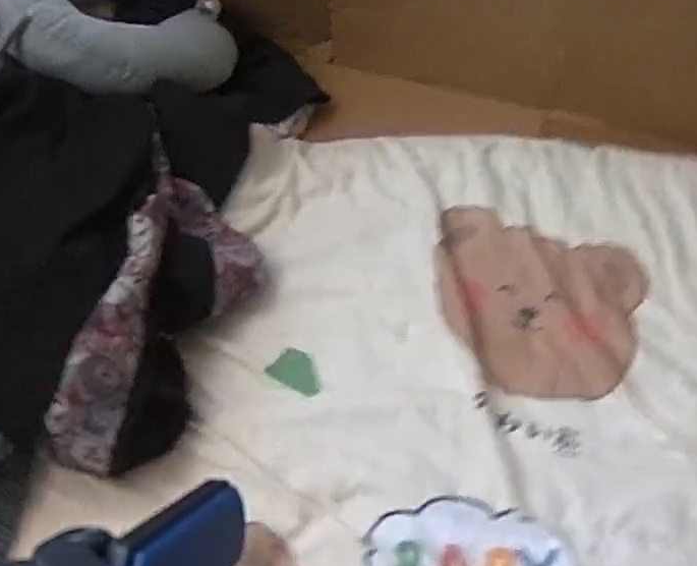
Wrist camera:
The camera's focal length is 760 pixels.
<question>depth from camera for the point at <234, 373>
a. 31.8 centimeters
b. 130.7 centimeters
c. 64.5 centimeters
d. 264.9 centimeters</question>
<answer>c</answer>
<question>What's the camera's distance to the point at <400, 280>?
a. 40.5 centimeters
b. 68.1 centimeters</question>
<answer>b</answer>
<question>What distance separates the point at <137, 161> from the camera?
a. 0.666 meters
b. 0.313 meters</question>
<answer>a</answer>
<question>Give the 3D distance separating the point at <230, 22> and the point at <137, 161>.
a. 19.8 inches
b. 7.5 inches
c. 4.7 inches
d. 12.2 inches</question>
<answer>d</answer>
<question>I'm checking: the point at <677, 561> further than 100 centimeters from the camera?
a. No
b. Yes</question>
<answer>a</answer>
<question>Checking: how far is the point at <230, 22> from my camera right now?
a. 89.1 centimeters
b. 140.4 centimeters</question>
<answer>a</answer>
